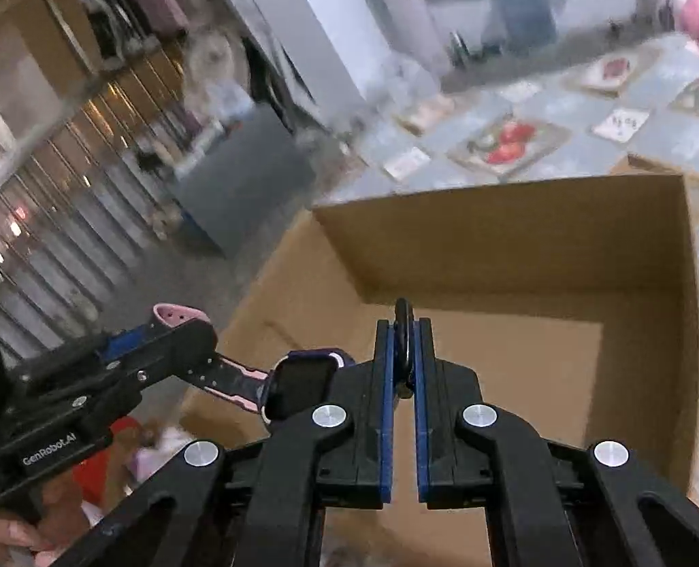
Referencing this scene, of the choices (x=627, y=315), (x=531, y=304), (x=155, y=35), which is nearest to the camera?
(x=627, y=315)

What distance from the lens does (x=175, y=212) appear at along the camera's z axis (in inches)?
93.04

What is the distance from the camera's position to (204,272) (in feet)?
5.696

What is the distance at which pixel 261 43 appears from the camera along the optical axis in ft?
5.703

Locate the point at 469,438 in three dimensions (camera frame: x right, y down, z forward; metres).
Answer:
(0.023, 0.031, 0.076)

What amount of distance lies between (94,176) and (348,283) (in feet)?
7.801

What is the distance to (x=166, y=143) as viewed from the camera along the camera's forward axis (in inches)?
66.01

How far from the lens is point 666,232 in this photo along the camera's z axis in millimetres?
192

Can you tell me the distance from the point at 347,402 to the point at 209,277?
1701mm

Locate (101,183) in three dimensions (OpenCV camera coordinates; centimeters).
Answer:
(-150.6, -53.7, 213.4)

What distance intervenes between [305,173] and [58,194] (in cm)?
151.3

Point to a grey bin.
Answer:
(241, 186)

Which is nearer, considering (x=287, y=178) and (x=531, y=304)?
(x=531, y=304)

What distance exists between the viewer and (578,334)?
0.783 ft

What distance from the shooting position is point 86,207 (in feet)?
6.848

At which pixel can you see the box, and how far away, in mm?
(535, 247), 259 mm

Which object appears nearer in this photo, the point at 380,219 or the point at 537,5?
the point at 380,219

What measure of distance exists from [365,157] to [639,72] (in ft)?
1.295

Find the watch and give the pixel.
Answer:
[304,382]

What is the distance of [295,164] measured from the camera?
1728mm
